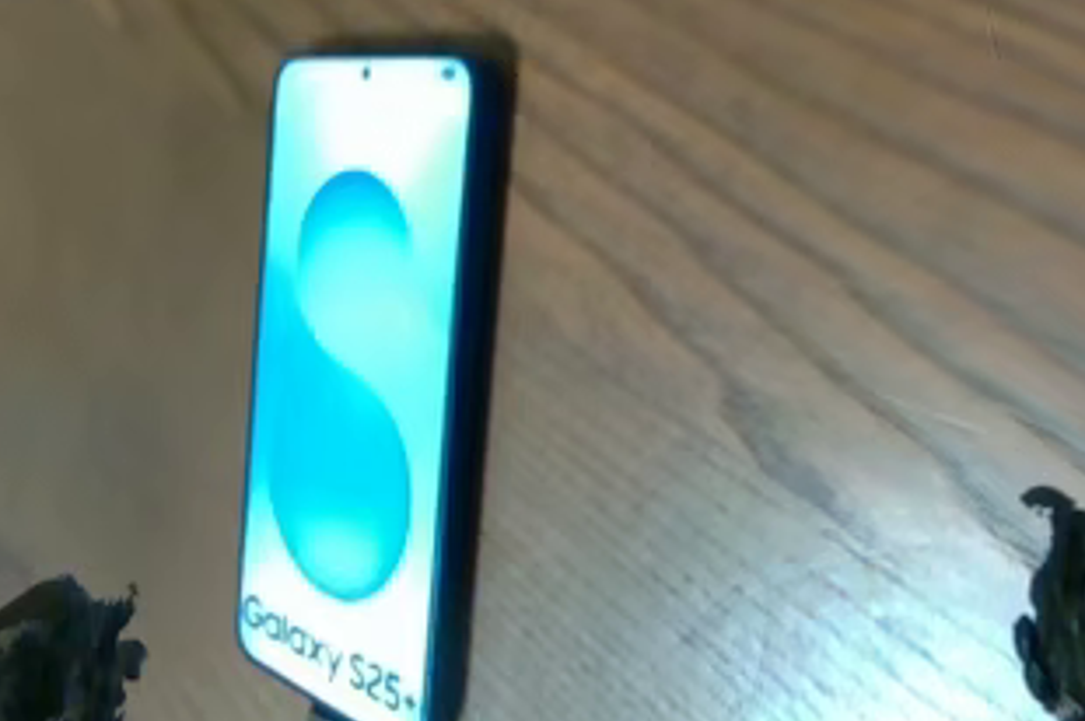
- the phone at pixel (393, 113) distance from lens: 25.9 cm
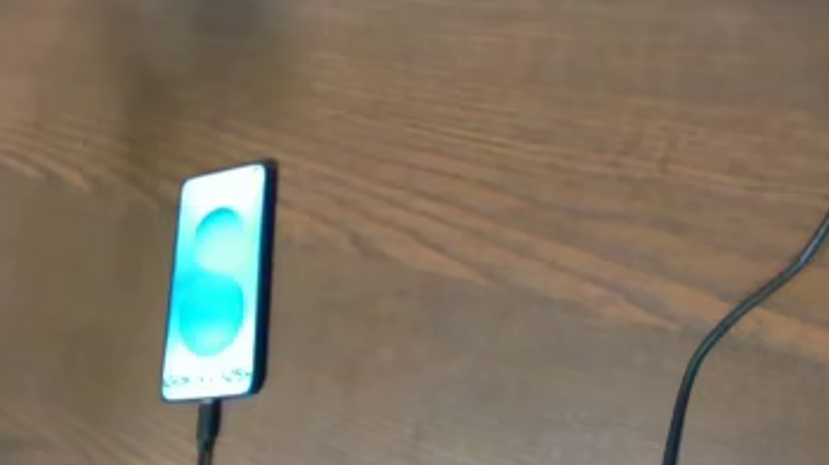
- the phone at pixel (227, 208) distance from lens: 52.1 cm
